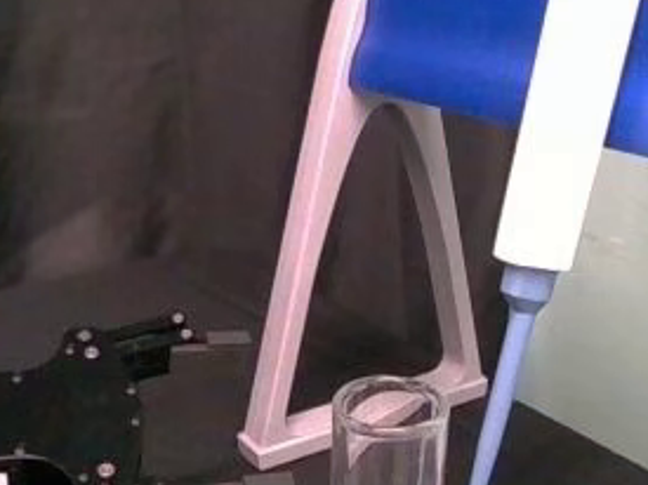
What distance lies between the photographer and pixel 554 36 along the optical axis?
12.49 inches

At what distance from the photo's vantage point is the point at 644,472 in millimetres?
513

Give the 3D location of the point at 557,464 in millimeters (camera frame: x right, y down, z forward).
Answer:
(131, 125, 520)

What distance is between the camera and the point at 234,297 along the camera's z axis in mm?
749

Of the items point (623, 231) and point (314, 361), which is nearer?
point (314, 361)

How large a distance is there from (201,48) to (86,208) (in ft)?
0.551

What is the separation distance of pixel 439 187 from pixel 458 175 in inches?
14.94

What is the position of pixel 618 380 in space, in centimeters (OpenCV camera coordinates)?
(28.4, 13.3, 89.6)

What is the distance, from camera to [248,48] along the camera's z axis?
2.627 ft

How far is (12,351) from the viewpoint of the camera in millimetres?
655

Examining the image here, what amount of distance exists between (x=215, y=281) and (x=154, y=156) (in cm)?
12.4

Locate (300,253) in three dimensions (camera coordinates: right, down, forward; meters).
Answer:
(-0.013, 0.006, 0.498)

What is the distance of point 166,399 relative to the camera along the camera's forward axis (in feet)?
1.916

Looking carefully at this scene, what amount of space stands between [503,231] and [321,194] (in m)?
0.168

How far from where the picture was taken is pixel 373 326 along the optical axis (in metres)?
0.696

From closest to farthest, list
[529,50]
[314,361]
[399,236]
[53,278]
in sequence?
[529,50], [314,361], [53,278], [399,236]

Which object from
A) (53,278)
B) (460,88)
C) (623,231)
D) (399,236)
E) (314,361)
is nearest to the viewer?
(460,88)

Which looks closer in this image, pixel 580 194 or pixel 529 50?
pixel 580 194

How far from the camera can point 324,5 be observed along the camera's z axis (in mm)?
808

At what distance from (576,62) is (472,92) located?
8.8 cm

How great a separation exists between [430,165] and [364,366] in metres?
0.178

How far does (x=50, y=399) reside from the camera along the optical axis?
0.343 meters

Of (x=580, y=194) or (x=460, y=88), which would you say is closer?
(x=580, y=194)
